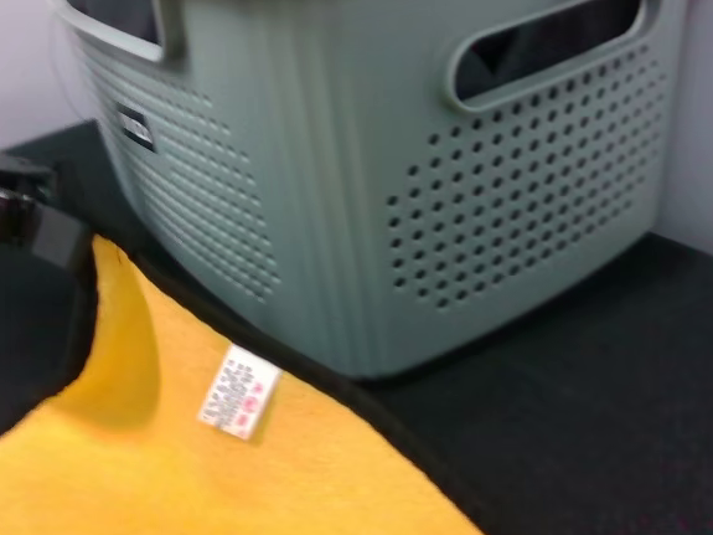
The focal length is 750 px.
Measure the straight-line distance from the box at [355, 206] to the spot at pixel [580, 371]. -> 5.8 inches
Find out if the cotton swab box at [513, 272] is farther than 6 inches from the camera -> I don't see a cotton swab box.
